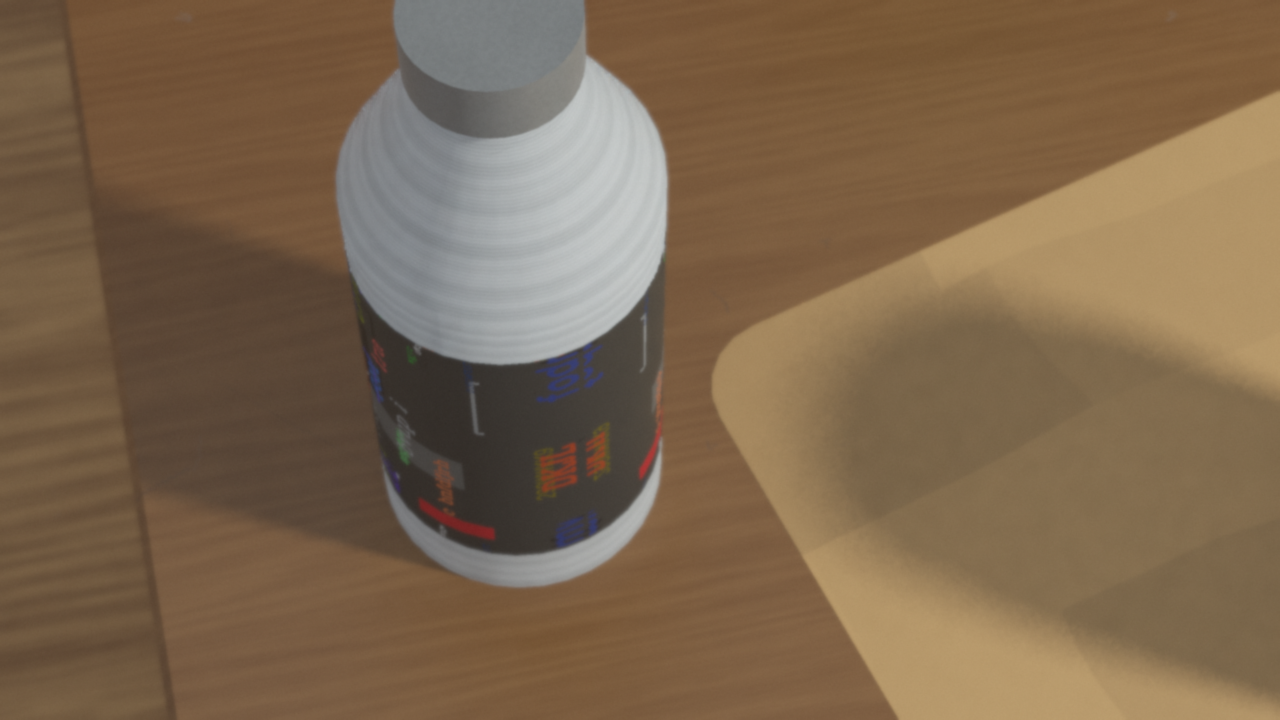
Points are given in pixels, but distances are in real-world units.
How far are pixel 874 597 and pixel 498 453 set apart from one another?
0.09 meters

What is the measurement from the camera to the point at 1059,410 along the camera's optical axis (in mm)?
573

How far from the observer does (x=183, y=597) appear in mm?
552

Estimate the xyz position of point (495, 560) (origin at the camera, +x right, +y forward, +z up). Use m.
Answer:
(-0.028, 0.543, -0.039)

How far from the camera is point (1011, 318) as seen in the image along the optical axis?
0.58m

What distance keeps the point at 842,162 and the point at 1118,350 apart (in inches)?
2.89

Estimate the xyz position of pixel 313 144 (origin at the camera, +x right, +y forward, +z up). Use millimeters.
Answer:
(-72, 605, 47)

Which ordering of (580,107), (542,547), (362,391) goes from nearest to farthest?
(580,107) < (542,547) < (362,391)

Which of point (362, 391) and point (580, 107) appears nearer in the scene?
point (580, 107)

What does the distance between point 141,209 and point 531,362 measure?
0.511ft

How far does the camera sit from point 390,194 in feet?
1.49

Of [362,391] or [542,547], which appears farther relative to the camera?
[362,391]

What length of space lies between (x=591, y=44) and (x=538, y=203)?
176 mm

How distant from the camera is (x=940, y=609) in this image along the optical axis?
55.1 cm

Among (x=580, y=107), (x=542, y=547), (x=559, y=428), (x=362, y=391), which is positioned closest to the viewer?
(x=580, y=107)

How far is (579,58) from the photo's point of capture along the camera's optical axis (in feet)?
1.43

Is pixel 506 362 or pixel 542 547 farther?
pixel 542 547

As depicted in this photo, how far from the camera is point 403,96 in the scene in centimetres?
44.9

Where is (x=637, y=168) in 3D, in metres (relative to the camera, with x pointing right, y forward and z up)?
(0.000, 0.463, 0.032)

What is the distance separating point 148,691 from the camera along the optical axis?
4.200 ft

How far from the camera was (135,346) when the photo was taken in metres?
0.58

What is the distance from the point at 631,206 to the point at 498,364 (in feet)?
0.12

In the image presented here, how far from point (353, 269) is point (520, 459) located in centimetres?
5.1
